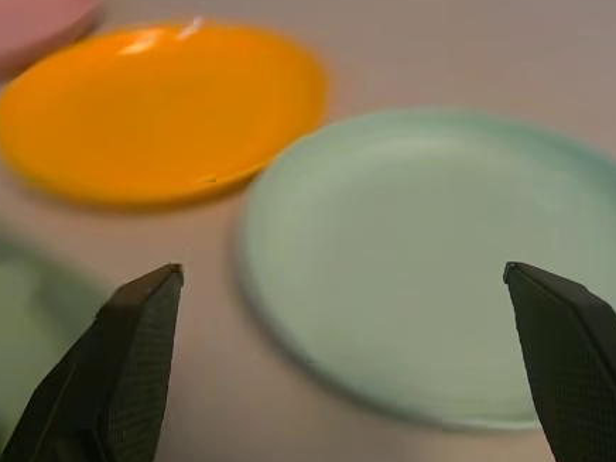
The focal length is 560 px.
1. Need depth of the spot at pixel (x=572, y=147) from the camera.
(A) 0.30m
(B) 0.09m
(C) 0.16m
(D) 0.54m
(A) 0.30m
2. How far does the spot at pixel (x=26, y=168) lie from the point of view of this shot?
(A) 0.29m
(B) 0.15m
(A) 0.29m
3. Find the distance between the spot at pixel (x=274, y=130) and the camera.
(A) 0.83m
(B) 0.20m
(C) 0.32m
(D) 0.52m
(C) 0.32m
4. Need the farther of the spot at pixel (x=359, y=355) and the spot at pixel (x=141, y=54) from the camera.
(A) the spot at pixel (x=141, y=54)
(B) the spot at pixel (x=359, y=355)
(A) the spot at pixel (x=141, y=54)
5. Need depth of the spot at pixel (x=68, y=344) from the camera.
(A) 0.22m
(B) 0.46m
(A) 0.22m
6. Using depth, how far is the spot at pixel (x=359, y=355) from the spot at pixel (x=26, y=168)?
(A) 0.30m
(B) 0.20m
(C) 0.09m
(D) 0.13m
(B) 0.20m
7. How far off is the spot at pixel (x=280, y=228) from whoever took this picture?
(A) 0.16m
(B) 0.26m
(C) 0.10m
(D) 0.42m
(B) 0.26m
